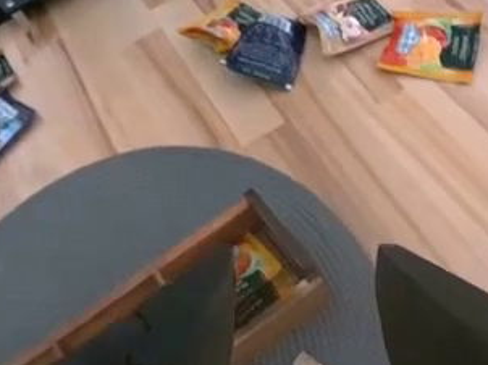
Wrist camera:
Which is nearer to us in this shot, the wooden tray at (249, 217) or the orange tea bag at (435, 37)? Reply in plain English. In the comparison between the wooden tray at (249, 217) and the orange tea bag at (435, 37), the closer to the camera is the wooden tray.
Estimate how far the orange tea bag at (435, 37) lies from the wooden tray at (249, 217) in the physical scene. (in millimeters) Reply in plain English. The estimated distance from the orange tea bag at (435, 37) to the wooden tray at (249, 217) is 228 mm.
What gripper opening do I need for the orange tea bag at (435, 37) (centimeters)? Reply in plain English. Edge to edge, the orange tea bag at (435, 37) spans 7.1 cm.
